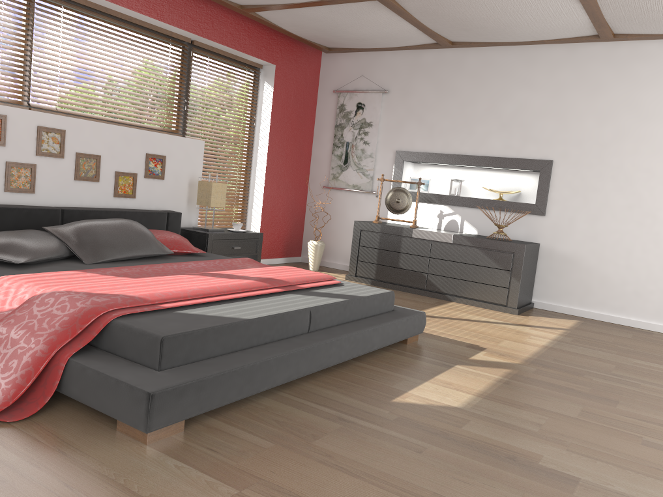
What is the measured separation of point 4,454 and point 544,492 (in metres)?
1.68

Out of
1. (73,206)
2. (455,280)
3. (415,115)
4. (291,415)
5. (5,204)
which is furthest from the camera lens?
(415,115)

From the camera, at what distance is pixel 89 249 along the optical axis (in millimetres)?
3445

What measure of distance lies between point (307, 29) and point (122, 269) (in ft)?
10.7

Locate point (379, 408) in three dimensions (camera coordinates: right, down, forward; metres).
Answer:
(0.20, 0.68, 2.45)

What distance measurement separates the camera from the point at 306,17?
5.02 m

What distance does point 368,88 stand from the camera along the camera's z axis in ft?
20.7

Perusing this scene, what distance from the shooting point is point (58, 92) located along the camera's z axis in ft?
14.2

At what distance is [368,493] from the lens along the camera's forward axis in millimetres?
1744

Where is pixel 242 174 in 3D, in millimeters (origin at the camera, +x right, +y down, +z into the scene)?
(-929, -772, 6061)

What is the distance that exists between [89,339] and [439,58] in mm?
4774

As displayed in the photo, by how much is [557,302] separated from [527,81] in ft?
6.80

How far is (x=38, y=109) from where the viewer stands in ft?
13.6

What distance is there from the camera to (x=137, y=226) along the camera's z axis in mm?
3848

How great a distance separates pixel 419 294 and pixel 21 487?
4.18 metres

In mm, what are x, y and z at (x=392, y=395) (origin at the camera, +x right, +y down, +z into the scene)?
(279, 667, 2627)

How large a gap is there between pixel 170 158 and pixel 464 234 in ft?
8.91

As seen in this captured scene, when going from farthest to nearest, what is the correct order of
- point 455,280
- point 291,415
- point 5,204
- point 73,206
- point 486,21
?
point 455,280, point 486,21, point 73,206, point 5,204, point 291,415

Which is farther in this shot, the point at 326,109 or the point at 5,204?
the point at 326,109

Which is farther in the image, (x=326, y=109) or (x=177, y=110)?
(x=326, y=109)

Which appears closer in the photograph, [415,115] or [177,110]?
[177,110]

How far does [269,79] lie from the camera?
6.03 m

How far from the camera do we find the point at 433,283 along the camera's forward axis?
535 centimetres
